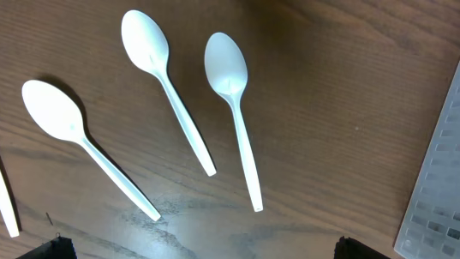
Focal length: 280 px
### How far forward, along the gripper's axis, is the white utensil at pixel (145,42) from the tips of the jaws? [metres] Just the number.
0.200

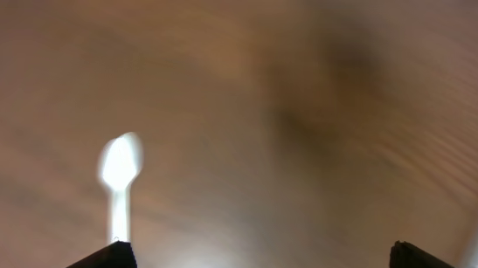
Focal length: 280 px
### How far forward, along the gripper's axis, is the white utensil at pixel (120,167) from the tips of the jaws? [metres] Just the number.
0.235

